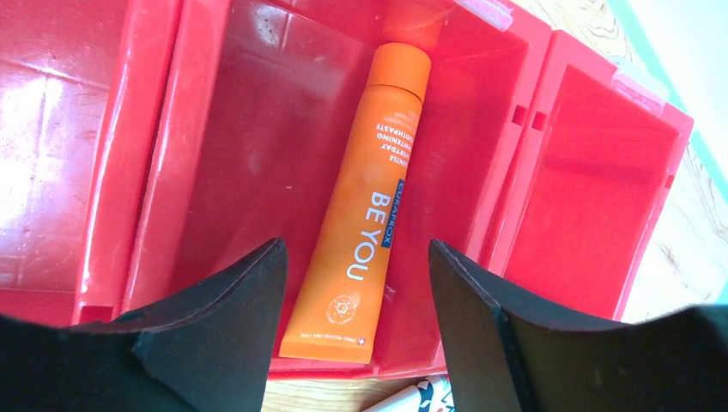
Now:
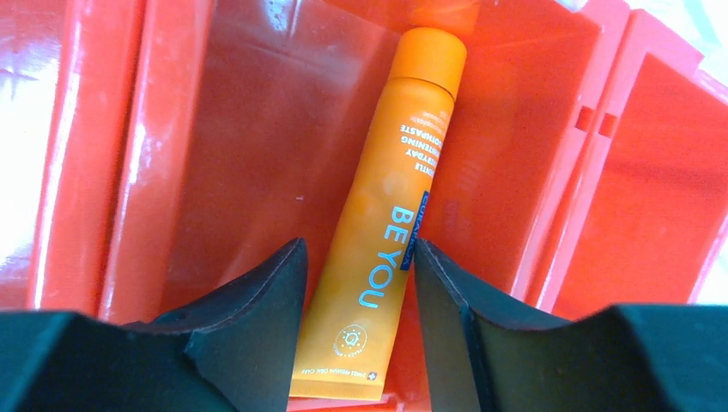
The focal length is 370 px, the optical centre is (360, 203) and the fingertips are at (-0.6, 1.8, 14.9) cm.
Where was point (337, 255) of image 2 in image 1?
[327, 234]
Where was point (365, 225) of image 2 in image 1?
[349, 208]
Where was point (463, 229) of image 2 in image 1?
[427, 211]
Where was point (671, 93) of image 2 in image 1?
[592, 99]
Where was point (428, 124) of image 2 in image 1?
[399, 123]
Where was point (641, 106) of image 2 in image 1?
[568, 109]
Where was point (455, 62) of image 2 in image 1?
[421, 71]
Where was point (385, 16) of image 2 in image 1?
[362, 33]
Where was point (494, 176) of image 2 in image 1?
[452, 164]
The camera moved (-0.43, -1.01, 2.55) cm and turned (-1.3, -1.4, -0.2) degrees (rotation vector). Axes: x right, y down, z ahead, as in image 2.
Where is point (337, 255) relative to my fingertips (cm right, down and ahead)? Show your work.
Same point in image 1: (327, 234)
Lens distortion: small
Corrected for the turn = (327, 234) rotated by (1.3, 1.4, 0.2) degrees = (336, 225)
Disparity in y = 225 − 255 = -30 px
Pixels from centre = 225 − 203 = 22 px
Depth = (focal length × move down − pixels from centre × move ahead) ÷ disparity = (370 × (-1.01) − 22 × 2.55) ÷ (-30) = (-373.7 − 56.1) ÷ (-30) = -429.8 ÷ (-30) = 14.3 cm
Right of the camera = (x − centre x) × depth ÷ focal length = (337 − 360) × 14.3 ÷ 370 = -0.9 cm
Down from the camera = (y − centre y) × depth ÷ focal length = (255 − 203) × 14.3 ÷ 370 = 2.0 cm
Offset = (right, down, depth) − fingertips = (-0.9, 2.0, 14.3) − (-0.6, 1.8, 14.9) = (-0.3, 0.2, -0.6) cm
Would the fingertips close on that exact spot? yes
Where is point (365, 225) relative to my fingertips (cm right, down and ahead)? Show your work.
Same point in image 1: (349, 208)
Lens distortion: small
Corrected for the turn = (349, 208) rotated by (1.3, 1.4, 0.2) degrees = (358, 200)
Disparity in y = 200 − 225 = -25 px
Pixels from centre = 200 − 203 = -3 px
Depth = (focal length × move down − pixels from centre × move ahead) ÷ disparity = (370 × (-1.01) − (-3) × 2.55) ÷ (-25) = (-373.7 − (-7.65)) ÷ (-25) = -366.05 ÷ (-25) = 14.6 cm
Right of the camera = (x − centre x) × depth ÷ focal length = (365 − 360) × 14.6 ÷ 370 = 0.2 cm
Down from the camera = (y − centre y) × depth ÷ focal length = (225 − 203) × 14.6 ÷ 370 = 0.9 cm
Offset = (right, down, depth) − fingertips = (0.2, 0.9, 14.6) − (-0.6, 1.8, 14.9) = (0.8, -0.9, -0.3) cm
Would the fingertips close on that exact spot? maybe
